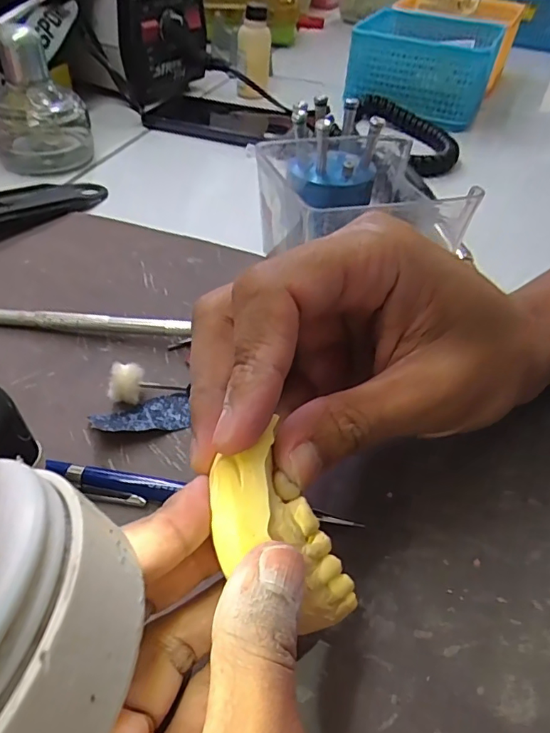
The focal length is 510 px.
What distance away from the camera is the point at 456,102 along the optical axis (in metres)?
0.528

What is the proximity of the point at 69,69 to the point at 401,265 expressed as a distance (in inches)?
20.31

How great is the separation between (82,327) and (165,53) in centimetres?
39.3

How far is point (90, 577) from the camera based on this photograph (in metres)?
0.059

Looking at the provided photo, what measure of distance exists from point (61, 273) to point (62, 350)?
0.072 metres

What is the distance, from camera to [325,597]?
13.3 cm

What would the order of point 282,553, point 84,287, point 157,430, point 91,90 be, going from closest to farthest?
point 282,553 < point 157,430 < point 84,287 < point 91,90

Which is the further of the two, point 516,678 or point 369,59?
point 369,59

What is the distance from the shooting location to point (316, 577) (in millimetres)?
131

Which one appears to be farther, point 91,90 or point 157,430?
point 91,90

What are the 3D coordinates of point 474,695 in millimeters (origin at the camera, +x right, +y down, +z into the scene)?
(63, 103, 144)

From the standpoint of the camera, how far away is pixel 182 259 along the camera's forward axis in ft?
1.095

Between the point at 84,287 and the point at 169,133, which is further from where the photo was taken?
the point at 169,133

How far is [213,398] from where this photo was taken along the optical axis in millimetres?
148

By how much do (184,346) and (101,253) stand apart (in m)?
0.109

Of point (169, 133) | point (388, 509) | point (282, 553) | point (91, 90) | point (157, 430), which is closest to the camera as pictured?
point (282, 553)

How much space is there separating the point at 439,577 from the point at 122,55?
539mm

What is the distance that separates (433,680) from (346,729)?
0.107 ft

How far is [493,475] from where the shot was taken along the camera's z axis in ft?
0.702

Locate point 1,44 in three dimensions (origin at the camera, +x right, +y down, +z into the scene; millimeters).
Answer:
(-190, -216, 392)

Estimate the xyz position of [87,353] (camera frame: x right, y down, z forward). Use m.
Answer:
(-0.095, -0.004, 0.260)

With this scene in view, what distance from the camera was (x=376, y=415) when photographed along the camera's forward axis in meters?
0.148

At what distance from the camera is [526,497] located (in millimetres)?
206
